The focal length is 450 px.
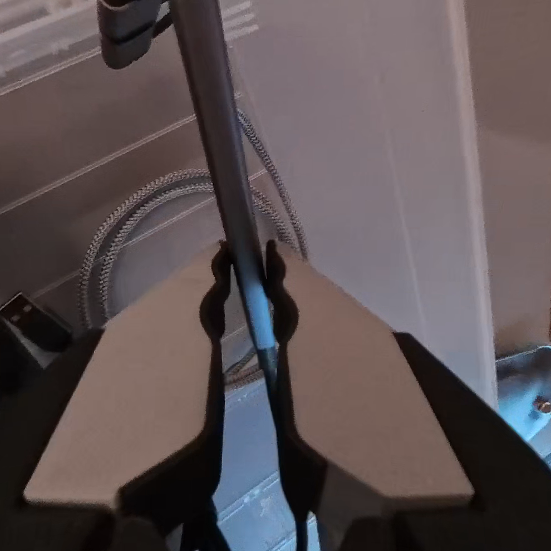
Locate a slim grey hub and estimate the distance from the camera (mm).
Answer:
[213,112], 94 mm

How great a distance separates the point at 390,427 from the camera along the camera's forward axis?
0.07m

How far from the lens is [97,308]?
19.1cm

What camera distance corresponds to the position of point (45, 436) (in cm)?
6.9

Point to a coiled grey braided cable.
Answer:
[116, 222]

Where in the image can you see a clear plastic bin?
(364,42)

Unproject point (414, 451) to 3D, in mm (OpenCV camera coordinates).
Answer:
(21, 28, 71)

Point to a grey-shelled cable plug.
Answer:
(128, 16)

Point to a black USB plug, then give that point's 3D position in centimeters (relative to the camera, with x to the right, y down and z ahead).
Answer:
[23,317], at (-10.2, 1.7, 17.4)

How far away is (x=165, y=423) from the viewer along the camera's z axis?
0.238 ft

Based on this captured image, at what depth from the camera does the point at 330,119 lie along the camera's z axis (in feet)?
0.72

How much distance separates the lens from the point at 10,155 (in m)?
0.16

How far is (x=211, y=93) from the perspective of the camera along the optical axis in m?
0.09

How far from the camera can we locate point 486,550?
0.06m
